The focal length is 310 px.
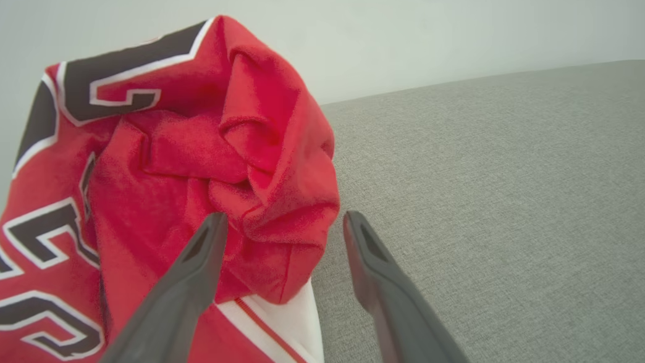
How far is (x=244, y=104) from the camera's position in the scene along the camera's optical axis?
123 millimetres

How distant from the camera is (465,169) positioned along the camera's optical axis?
0.241 m

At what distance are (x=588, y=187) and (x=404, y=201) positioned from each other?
141mm

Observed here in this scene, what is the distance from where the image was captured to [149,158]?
5.51 inches

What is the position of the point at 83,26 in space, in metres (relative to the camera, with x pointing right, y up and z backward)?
(-0.262, 0.171, -0.320)

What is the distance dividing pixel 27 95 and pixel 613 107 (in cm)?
63.9

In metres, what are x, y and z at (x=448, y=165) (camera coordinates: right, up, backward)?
(0.098, 0.012, -0.245)

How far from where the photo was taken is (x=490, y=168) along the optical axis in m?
0.243

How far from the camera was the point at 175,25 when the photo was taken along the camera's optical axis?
354 mm

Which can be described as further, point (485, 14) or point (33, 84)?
point (485, 14)

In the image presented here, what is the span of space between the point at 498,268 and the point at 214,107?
183 mm

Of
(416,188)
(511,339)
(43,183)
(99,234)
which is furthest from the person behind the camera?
(416,188)

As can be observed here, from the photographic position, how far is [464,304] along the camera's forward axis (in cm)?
16.5

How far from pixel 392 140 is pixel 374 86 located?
15.9 cm

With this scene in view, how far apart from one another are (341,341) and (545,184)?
0.632ft

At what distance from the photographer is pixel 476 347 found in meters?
0.150

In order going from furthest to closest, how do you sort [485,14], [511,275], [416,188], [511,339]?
[485,14] > [416,188] > [511,275] > [511,339]

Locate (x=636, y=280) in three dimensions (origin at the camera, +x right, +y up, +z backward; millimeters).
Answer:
(188, -59, -180)

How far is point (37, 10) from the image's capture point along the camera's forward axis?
295 mm

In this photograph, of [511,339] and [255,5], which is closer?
[511,339]

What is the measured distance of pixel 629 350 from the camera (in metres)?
0.150

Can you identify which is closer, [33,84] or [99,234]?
[99,234]

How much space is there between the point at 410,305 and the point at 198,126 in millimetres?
113
